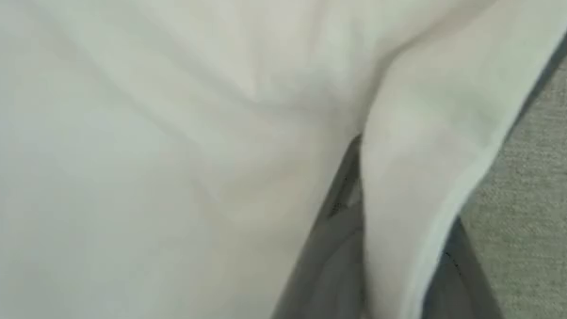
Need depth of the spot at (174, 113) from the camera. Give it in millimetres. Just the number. 115
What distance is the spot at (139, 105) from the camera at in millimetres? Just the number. 117
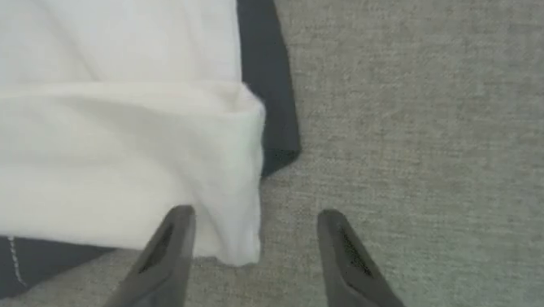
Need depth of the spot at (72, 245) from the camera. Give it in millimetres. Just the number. 130
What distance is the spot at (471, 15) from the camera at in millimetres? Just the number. 109
